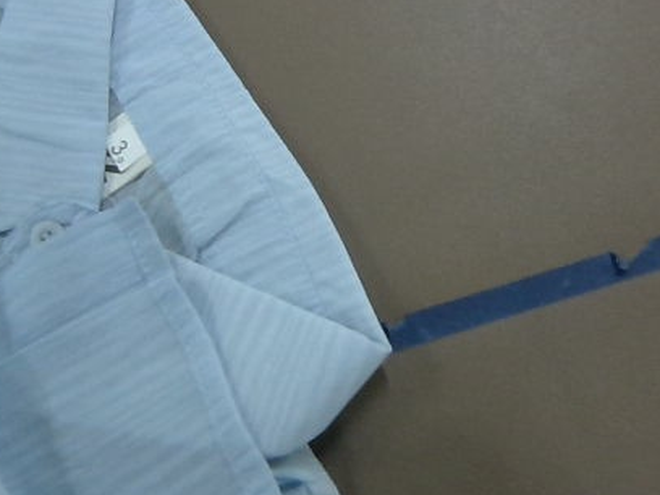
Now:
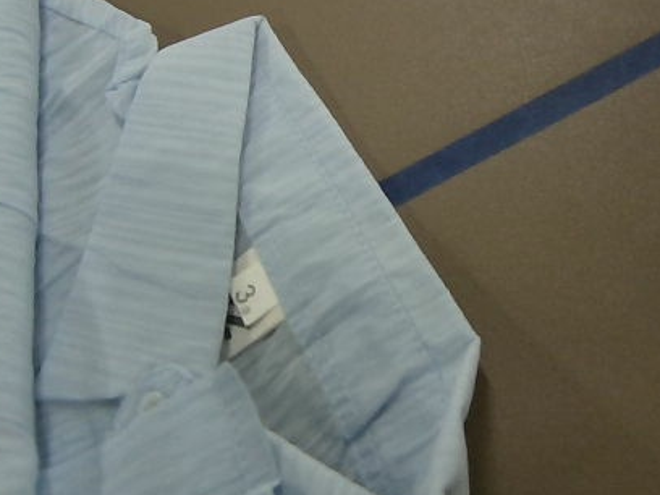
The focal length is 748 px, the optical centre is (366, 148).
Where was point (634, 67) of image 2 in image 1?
out of view
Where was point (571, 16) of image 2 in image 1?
out of view
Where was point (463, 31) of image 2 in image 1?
out of view
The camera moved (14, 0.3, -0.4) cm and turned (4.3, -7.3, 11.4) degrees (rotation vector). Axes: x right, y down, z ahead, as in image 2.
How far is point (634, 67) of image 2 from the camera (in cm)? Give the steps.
Same point in image 1: out of view, so can't triangulate
Depth by eye ≈ 21.4 cm
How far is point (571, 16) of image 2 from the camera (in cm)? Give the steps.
Same point in image 1: out of view, so can't triangulate
Depth by eye ≈ 22.8 cm
